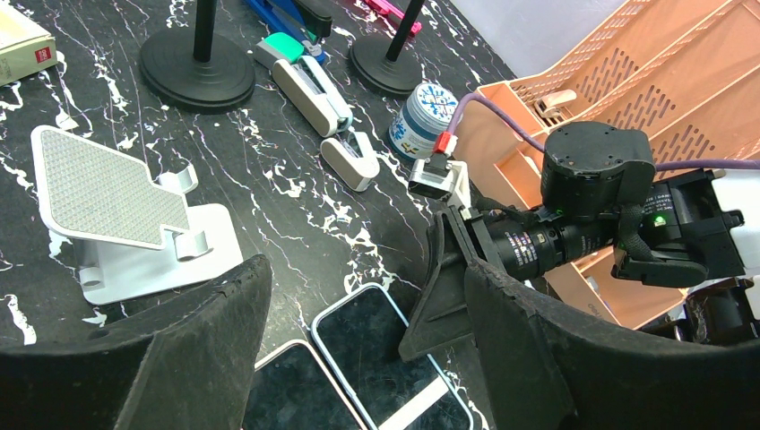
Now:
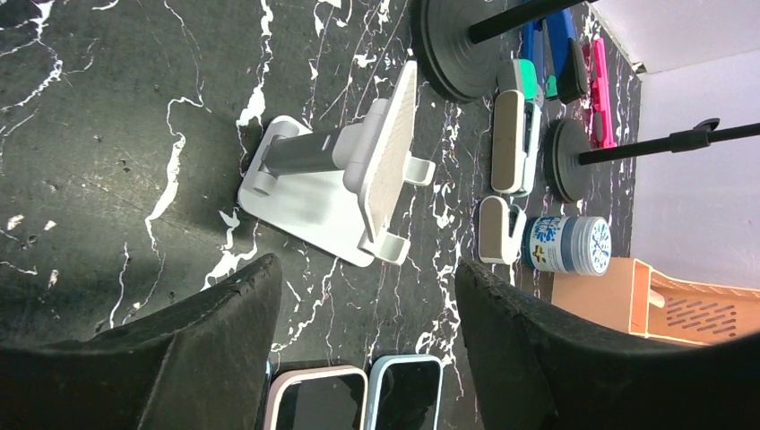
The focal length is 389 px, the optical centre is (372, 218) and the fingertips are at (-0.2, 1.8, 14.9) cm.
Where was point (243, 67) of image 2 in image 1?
[26, 219]
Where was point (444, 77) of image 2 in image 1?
[206, 101]
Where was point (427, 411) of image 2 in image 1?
[393, 326]
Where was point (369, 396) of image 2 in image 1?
[320, 352]
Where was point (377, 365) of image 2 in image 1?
[313, 326]
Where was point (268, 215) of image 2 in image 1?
[123, 294]
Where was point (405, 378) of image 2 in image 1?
[343, 319]
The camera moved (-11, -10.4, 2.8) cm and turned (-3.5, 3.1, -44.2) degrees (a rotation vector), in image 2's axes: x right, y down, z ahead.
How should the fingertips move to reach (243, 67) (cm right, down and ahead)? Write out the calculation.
In image 1: (26, 219)
Lens distortion: small
Without the rotation = (26, 219) rotated by (3.5, -3.1, 44.2) degrees = (95, -70)
Parallax in x = 95 − 243 = -148 px
Pixels from centre = 95 − 372 = -277 px
Depth = (focal length × move right − pixels from centre × move ahead) / parallax = (389 × (-11) − (-277) × 2.8) / (-148) = (-4279 − (-775.6)) / (-148) = -3503.4 / (-148) = 23.7 cm
Right of the camera ≈ -7.9 cm
Down from the camera ≈ -9.3 cm
From the fingertips = (right, down, depth) − fingertips = (-7.9, -9.3, 23.7) − (-0.2, 1.8, 14.9) = (-7.7, -11.1, 8.8) cm
Between the fingers? no
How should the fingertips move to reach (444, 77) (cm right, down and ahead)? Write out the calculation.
In image 1: (206, 101)
Lens distortion: small
Without the rotation = (206, 101) rotated by (3.5, -3.1, 44.2) degrees = (322, -21)
Parallax in x = 322 − 444 = -122 px
Pixels from centre = 322 − 372 = -50 px
Depth = (focal length × move right − pixels from centre × move ahead) / parallax = (389 × (-11) − (-50) × 2.8) / (-122) = (-4279 − (-140)) / (-122) = -4139 / (-122) = 33.9 cm
Right of the camera = (x − centre x) × depth / focal length = (444 − 372) × 33.9 / 389 = 6.3 cm
Down from the camera = (y − centre y) × depth / focal length = (77 − 218) × 33.9 / 389 = -12.3 cm
From the fingertips = (right, down, depth) − fingertips = (6.3, -12.3, 33.9) − (-0.2, 1.8, 14.9) = (6.5, -14.1, 19.0) cm
Between the fingers? no
